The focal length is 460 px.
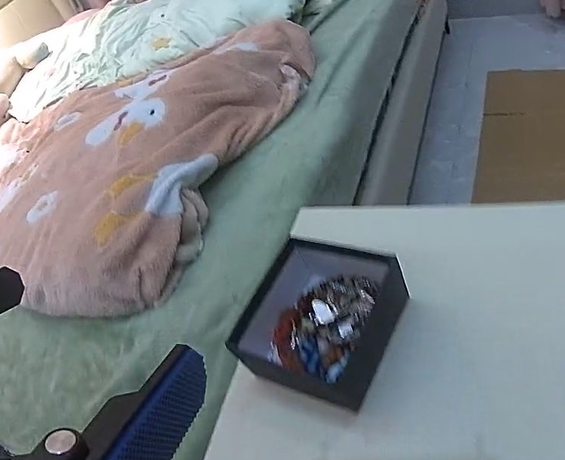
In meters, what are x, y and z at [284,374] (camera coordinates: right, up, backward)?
(-0.002, -0.110, -0.345)

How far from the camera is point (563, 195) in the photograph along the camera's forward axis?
906mm

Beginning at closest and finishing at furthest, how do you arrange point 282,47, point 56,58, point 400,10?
point 282,47
point 400,10
point 56,58

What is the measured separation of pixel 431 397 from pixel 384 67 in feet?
2.243

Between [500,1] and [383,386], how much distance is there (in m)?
1.732

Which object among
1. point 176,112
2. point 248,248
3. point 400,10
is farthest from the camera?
point 400,10

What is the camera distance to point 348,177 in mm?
670

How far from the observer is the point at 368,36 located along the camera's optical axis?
81.1cm

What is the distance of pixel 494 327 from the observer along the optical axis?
1.111 ft

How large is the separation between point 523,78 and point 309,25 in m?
0.776

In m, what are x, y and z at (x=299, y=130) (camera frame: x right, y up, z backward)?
(0.022, 0.144, -0.662)

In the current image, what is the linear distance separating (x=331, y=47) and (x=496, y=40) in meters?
0.987

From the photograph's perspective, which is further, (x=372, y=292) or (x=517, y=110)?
(x=517, y=110)

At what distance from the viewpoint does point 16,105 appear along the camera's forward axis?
1.324 m

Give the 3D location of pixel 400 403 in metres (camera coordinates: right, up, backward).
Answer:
(0.086, -0.134, -0.332)

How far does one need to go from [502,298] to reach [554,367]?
0.078 meters

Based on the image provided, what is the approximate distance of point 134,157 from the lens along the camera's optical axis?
63.4 cm

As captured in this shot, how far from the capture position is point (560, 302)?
1.064ft

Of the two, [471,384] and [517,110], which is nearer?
[471,384]

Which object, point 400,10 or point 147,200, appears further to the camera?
point 400,10

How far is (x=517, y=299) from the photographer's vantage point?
344 millimetres

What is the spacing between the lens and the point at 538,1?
144.4 cm

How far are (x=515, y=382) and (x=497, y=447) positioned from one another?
53mm
